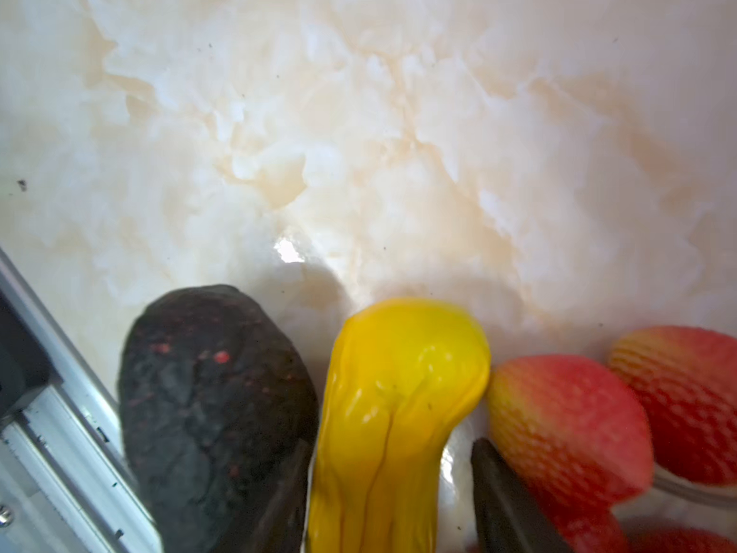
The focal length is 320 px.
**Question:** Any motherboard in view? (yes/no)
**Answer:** No.

**Question:** Report the depth value at the dark avocado. Give it in mm.
**Answer:** About 80 mm.

**Question:** What's the depth to the surface at [562, 190] (mm)?
**Answer:** About 97 mm.

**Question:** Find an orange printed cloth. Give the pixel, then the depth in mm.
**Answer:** Not in the image.

